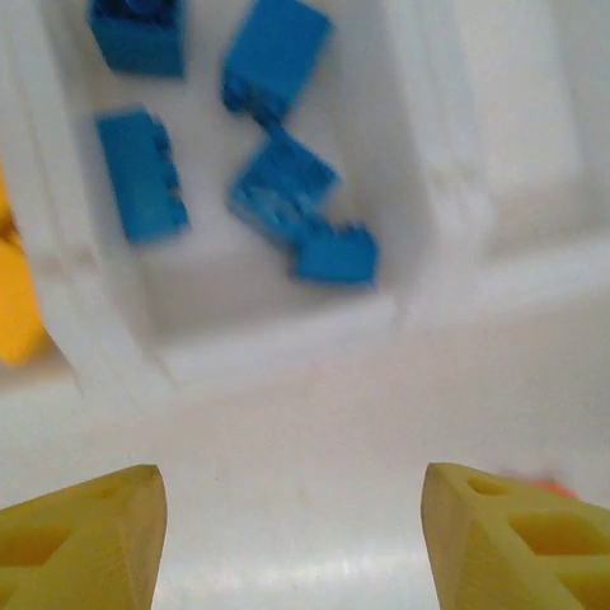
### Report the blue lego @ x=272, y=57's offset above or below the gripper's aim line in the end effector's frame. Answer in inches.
3 inches up

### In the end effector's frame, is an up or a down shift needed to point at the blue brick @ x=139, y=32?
up

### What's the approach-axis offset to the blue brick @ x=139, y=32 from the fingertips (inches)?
5 inches

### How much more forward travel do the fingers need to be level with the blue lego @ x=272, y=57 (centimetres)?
14 centimetres

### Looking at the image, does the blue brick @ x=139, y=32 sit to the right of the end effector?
nope

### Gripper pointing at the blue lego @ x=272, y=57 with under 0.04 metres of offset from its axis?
nope

